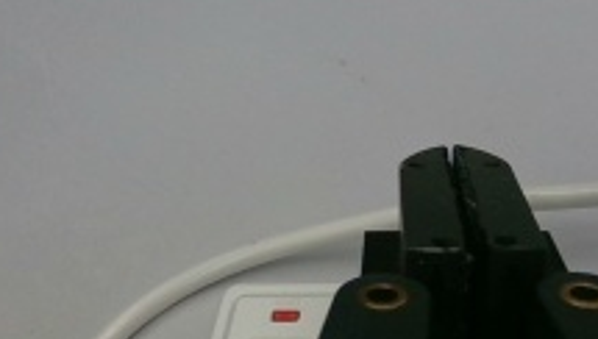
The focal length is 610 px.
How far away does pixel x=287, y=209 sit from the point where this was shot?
20.3cm

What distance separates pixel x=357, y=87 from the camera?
23.9cm

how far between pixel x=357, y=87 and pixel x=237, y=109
4.8cm

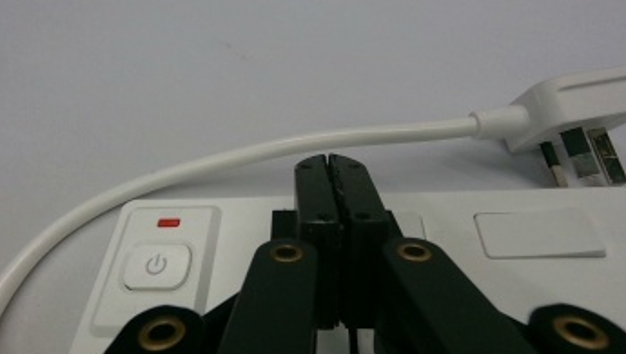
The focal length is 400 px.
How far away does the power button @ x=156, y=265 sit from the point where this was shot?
10.6cm

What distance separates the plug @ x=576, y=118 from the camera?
12.8cm

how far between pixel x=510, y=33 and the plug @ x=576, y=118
10.2cm

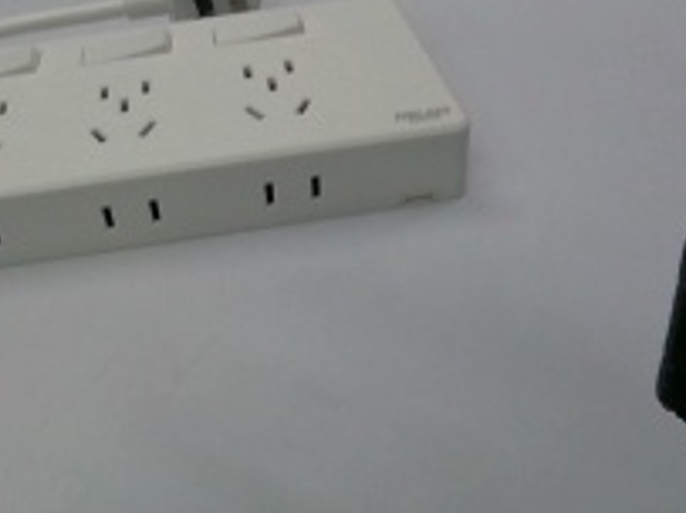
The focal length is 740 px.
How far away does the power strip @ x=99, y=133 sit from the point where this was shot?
19.8cm

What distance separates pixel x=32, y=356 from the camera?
17.3cm

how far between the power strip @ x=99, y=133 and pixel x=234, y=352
7.5cm

